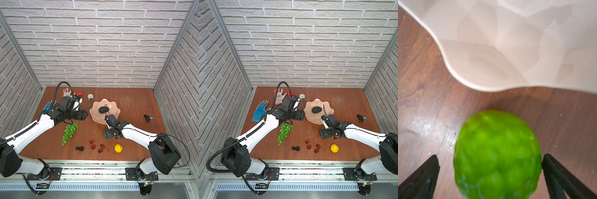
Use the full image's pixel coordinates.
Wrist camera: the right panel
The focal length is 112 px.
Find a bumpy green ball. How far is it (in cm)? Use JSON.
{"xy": [498, 151], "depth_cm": 7.1}
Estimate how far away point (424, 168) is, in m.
0.077
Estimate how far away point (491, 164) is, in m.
0.068
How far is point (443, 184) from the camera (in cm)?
14.0
